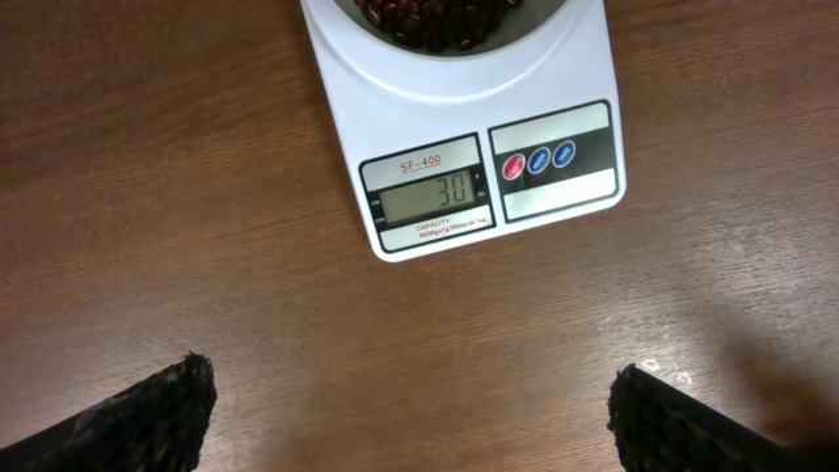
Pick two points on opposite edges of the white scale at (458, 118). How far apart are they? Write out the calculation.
Actual size: about 15.3 cm
Opposite edges: (337, 134), (613, 65)
Apparent size = sqrt((613 - 337)^2 + (134 - 65)^2) = 284 px
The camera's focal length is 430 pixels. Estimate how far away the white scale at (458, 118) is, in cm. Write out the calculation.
Depth = focal length * actual size / apparent size = 430 * 15.3 / 284 = 23.2 cm
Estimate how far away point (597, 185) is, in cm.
24.5
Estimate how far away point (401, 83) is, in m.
0.220
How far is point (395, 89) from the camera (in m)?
0.224
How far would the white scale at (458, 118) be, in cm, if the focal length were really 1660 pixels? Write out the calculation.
Depth = focal length * actual size / apparent size = 1660 * 15.3 / 284 = 89.4 cm
